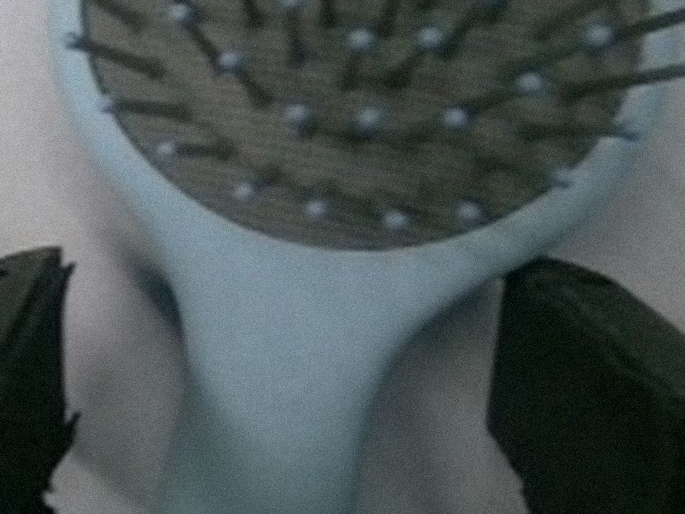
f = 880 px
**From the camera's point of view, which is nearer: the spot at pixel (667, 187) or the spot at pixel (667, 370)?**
the spot at pixel (667, 370)

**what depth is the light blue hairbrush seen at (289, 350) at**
8.3 cm

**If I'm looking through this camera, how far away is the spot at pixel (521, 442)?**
8.8 cm

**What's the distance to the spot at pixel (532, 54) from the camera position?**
8.3 cm

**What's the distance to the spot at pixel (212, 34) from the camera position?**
8.0 cm

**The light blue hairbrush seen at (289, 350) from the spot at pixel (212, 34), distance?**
3.0 cm

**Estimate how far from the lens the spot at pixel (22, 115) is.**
11.1 cm

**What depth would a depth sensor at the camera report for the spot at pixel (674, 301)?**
11.6 cm

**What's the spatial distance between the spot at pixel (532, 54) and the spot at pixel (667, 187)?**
4.3 cm

